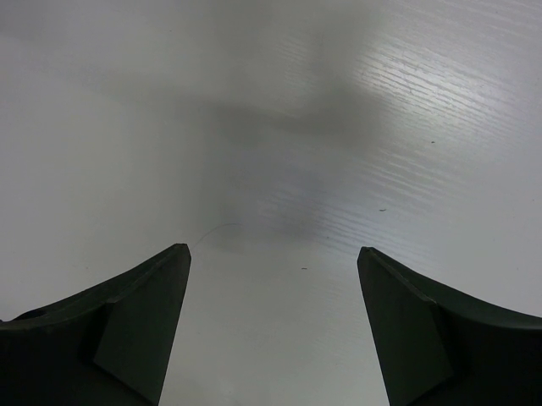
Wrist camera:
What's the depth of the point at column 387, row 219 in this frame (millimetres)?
206 millimetres
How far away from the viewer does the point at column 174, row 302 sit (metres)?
0.130 metres
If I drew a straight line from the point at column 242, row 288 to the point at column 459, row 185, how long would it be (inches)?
6.3 inches
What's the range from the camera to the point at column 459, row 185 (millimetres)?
191 millimetres
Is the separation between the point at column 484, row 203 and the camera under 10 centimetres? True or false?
false
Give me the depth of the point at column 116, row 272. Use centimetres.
26.0 centimetres
